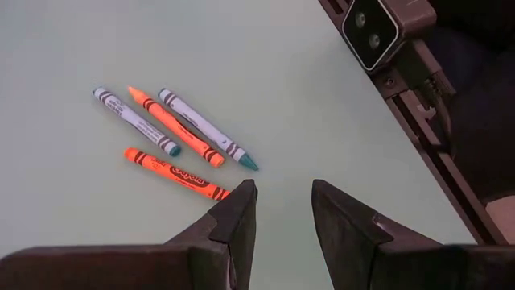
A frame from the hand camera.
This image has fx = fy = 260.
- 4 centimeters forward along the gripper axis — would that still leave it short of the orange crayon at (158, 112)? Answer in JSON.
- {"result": true}
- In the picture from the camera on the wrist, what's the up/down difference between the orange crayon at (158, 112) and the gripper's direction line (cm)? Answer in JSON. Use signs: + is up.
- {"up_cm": 1.5}
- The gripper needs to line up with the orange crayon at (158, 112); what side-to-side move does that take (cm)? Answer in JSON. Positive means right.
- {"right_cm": -8.4}
